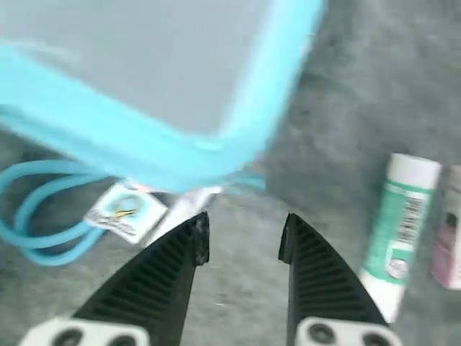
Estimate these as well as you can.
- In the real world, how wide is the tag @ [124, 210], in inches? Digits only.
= 1.2
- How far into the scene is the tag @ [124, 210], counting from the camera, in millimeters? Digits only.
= 158
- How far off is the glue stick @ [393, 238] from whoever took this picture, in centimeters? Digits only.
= 15.0
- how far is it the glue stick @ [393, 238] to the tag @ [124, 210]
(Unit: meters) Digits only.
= 0.128
